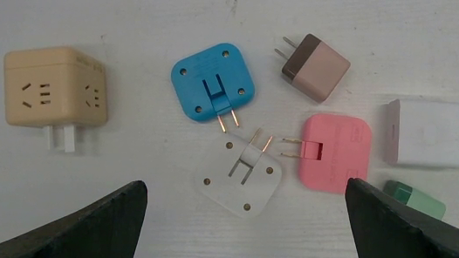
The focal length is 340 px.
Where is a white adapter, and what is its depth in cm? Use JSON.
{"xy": [428, 132], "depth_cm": 26.6}
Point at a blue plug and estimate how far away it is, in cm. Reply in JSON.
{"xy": [212, 81], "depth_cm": 29.0}
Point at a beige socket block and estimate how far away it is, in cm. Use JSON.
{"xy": [55, 86], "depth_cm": 25.2}
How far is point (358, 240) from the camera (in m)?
0.131
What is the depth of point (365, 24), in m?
0.305
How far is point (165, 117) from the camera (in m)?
0.305
